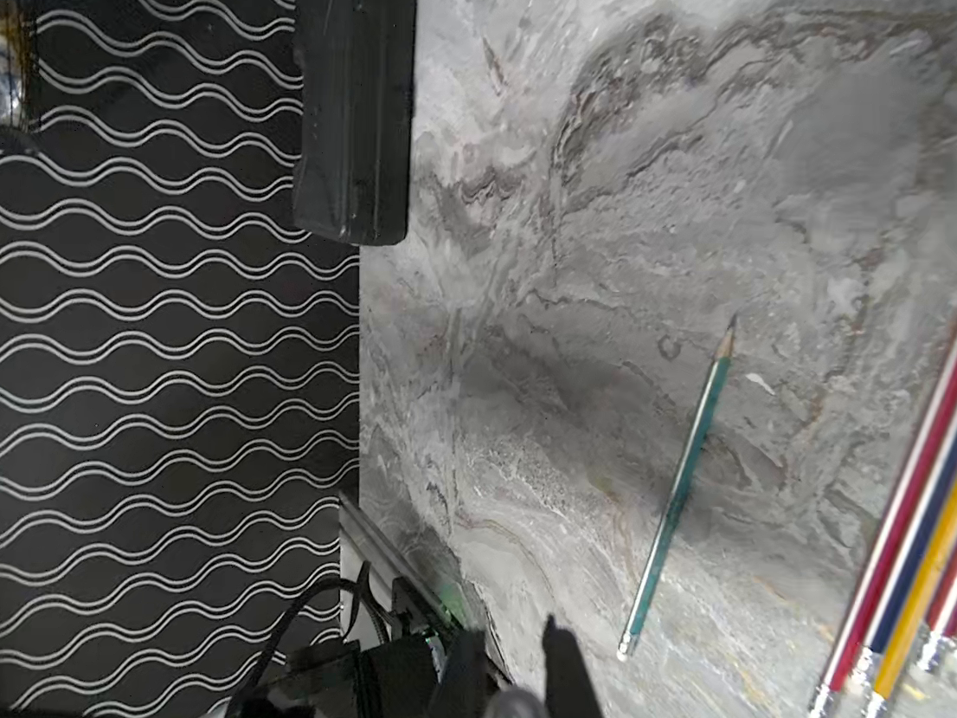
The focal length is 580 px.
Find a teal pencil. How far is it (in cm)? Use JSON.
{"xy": [727, 345], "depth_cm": 25.5}
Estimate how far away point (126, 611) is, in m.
0.62
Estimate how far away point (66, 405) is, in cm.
57.9
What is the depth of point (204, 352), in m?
0.65
